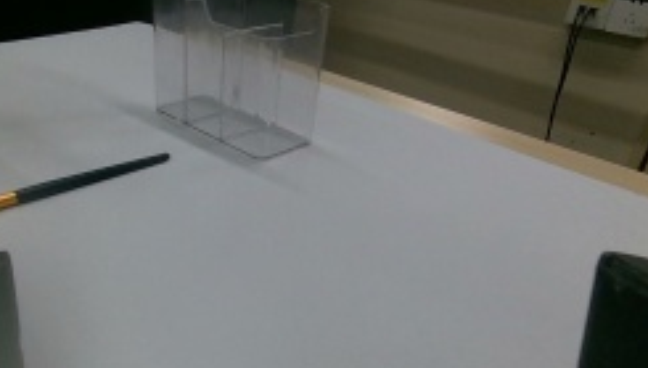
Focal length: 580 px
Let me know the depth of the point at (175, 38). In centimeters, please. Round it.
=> 42 cm
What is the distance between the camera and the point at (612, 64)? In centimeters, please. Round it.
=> 144 cm
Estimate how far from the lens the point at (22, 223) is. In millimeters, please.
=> 298 mm
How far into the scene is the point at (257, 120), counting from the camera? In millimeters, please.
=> 391 mm
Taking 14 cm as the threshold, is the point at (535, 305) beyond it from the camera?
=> Yep
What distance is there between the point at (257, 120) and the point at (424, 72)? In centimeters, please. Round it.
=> 133 cm
